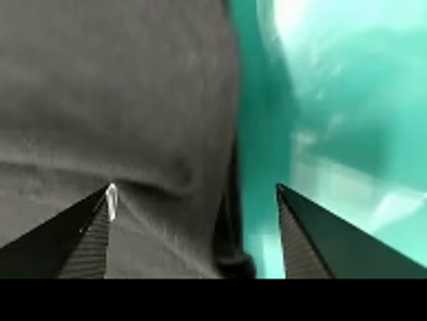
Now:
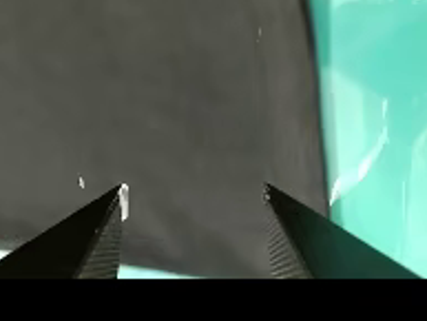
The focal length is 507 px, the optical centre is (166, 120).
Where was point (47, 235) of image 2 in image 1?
on the gripper
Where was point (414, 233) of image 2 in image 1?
out of view
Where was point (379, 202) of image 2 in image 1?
out of view
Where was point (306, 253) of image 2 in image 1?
on the gripper
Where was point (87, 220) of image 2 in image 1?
on the gripper
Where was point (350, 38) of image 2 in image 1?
out of view
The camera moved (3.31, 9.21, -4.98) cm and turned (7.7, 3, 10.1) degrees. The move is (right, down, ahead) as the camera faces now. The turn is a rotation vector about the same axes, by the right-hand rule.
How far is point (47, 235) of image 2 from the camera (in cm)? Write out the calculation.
In image 1: it moves with the camera, so can't triangulate
Estimated depth ≈ 12.4 cm
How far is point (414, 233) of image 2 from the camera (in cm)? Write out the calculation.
In image 1: out of view, so can't triangulate
Estimated depth ≈ 23.3 cm
